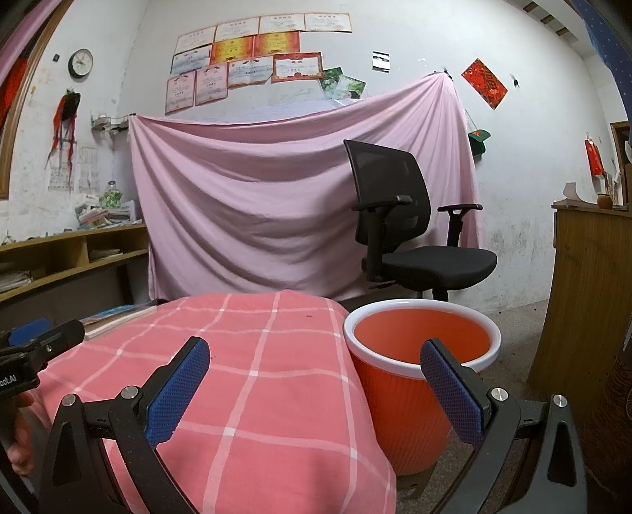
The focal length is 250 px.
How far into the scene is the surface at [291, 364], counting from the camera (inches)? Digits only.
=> 10.9
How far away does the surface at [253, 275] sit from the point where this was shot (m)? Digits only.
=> 1.210
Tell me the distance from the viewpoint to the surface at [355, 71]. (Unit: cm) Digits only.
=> 114.2
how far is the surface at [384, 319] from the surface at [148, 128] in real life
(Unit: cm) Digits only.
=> 149.2
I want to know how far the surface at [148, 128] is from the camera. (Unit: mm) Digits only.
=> 1060
